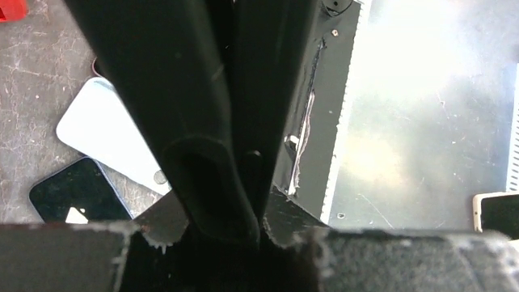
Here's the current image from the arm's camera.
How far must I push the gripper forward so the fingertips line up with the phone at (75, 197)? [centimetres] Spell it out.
Eight centimetres.

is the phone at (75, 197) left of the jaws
Yes.

